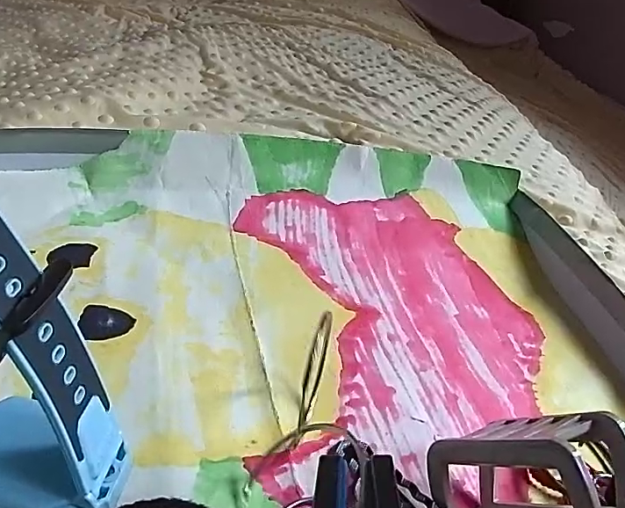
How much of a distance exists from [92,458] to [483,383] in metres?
0.163

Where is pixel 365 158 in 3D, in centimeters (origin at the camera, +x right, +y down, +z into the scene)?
(3.0, -5.5, 30.9)

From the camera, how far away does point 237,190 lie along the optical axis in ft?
0.933

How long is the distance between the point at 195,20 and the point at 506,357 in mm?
600

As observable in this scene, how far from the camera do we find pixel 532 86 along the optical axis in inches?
42.35

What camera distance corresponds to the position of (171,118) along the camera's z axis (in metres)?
0.361

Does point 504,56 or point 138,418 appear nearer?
point 138,418

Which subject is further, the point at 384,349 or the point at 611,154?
the point at 611,154

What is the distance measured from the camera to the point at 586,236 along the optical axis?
0.369 metres

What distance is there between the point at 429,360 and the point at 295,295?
2.57 inches

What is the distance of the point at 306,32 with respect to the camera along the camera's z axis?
0.715m

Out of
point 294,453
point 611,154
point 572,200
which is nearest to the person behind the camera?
point 294,453

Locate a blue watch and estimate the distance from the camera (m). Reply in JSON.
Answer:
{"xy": [28, 425], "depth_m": 0.131}

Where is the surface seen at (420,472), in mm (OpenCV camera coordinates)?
(36, 73, 169)

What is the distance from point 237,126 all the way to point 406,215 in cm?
15.1

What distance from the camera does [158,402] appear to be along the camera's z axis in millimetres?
169

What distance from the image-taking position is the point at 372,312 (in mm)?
243

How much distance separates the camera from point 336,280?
0.258 meters

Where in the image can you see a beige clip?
(537, 478)
